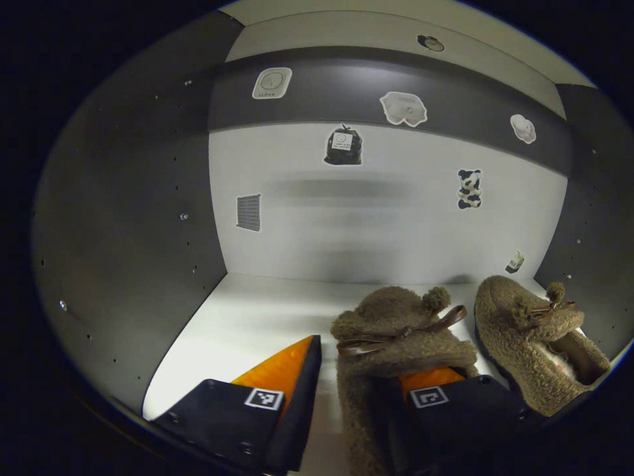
Report the depth value at the spot at x=181, y=266. -> 7.3 inches
Nearer to camera: the spot at x=437, y=266, or the spot at x=248, y=328? -> the spot at x=248, y=328
Depth estimate for the spot at x=500, y=134, please. -> 5.6 inches
Please report the distance between the lens and the spot at x=339, y=326. -> 4.6 inches
what is distance of the spot at x=400, y=146 to the camera -> 7.0 inches
Give me the direct distance from the spot at x=400, y=146 to the spot at x=327, y=298. -> 8.1 inches
